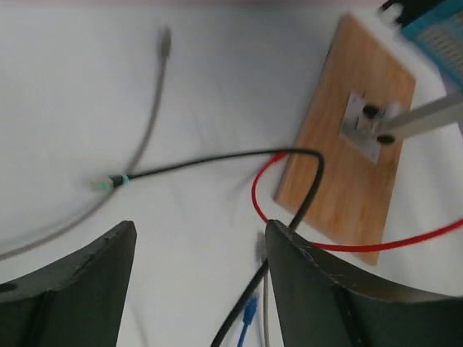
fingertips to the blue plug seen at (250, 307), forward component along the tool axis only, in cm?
6.5
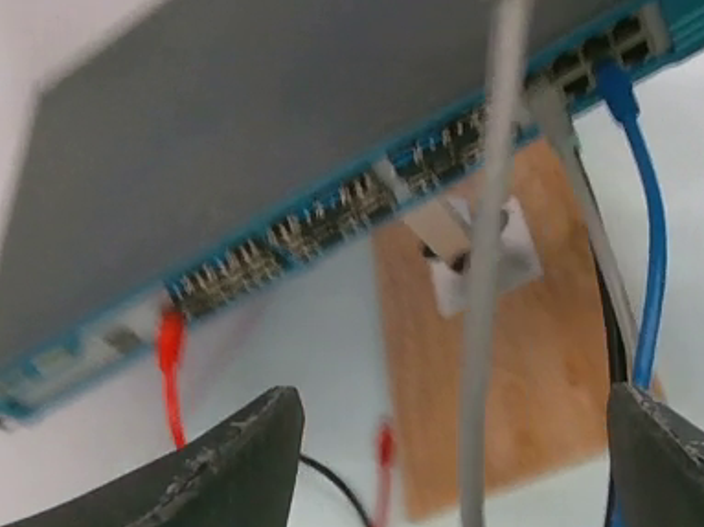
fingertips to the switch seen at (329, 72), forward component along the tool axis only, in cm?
25.0
